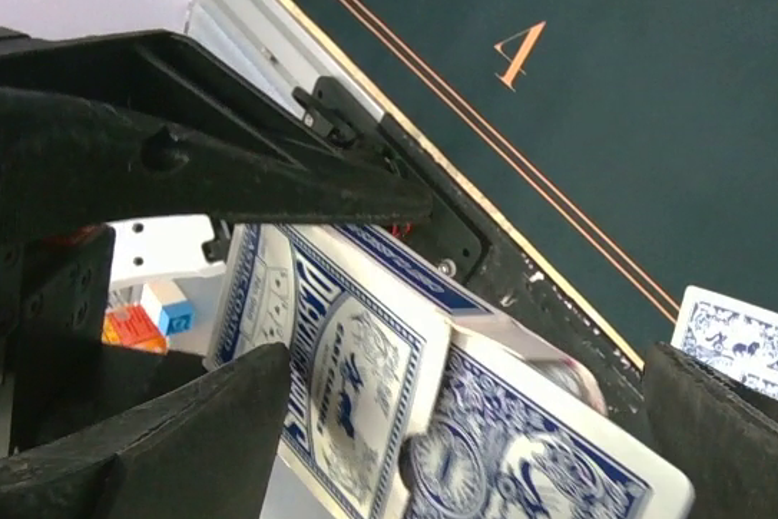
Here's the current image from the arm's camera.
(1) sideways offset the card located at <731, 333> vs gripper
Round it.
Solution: Right 6 in.
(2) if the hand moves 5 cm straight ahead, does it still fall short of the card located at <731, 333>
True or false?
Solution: True.
